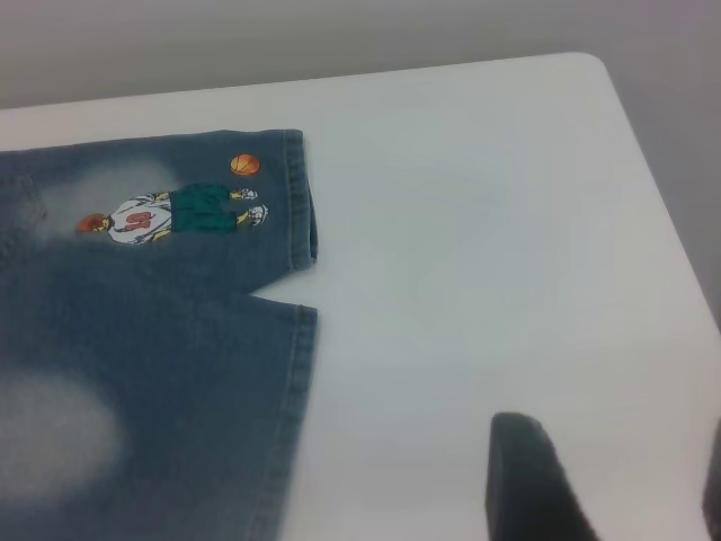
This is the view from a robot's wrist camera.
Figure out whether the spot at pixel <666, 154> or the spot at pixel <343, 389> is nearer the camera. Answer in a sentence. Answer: It looks like the spot at pixel <343, 389> is nearer.
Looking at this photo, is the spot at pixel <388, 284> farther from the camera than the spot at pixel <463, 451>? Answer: Yes
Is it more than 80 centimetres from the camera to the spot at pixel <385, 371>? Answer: No
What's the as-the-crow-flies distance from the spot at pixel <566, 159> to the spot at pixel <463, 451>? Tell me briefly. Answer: Around 30.0 centimetres.
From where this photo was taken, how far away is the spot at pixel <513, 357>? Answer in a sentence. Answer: The camera is 49.2 centimetres from the spot at pixel <513, 357>.
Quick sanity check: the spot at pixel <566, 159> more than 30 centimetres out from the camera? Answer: Yes
